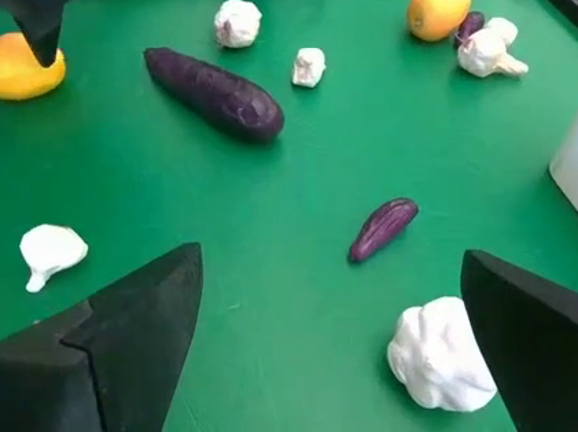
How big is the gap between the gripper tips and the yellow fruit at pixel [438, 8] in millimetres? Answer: 404 mm
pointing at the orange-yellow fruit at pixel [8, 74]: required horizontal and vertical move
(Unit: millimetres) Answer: left by 238 mm / up by 17 mm
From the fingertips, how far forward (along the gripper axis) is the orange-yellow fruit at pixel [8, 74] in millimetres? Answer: 262 mm
